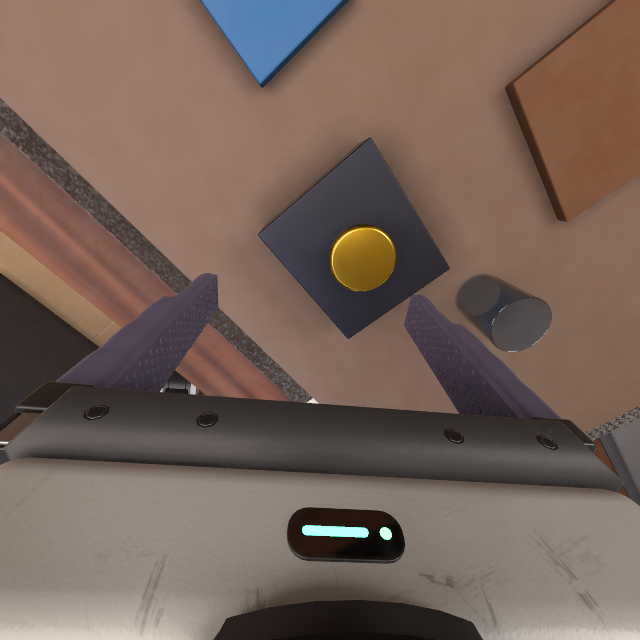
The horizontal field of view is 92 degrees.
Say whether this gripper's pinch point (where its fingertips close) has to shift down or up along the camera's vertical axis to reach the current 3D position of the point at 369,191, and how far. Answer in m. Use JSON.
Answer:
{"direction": "up", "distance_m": 0.121}

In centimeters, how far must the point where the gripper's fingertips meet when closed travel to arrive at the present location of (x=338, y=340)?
26.2

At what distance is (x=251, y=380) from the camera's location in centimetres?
50.5

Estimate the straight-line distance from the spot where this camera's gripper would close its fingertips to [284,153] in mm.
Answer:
234

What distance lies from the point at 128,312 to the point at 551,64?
58.8 cm

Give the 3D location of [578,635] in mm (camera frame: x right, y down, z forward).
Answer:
(36, 44, 42)

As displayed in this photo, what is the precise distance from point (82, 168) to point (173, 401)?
411 millimetres

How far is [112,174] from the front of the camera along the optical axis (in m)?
0.35

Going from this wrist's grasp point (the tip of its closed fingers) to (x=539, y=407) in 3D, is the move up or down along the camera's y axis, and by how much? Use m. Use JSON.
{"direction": "down", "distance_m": 0.043}

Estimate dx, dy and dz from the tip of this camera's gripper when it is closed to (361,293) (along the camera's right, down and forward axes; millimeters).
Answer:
(53, -19, 159)

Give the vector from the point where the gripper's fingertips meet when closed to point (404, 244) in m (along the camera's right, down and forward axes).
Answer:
(0.098, -0.072, 0.136)

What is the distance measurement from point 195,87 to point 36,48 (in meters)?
0.15

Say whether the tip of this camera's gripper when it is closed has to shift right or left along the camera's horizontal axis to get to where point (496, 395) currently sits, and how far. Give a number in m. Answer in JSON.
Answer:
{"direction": "right", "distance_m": 0.069}

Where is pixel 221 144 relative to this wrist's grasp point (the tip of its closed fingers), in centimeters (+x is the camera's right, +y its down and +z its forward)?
(-10.8, -18.6, 13.8)

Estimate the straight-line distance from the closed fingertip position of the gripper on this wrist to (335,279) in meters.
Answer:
0.12

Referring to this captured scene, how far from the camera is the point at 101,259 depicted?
40.8cm

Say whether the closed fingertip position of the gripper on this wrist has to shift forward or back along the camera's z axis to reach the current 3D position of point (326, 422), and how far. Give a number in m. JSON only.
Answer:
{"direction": "back", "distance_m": 0.135}

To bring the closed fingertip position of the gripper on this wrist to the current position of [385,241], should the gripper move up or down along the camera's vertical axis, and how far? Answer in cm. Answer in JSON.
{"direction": "up", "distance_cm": 6.6}

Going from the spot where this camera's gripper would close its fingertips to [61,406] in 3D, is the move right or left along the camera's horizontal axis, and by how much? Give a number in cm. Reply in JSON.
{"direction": "left", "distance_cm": 5.4}

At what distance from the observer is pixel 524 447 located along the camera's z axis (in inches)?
2.89
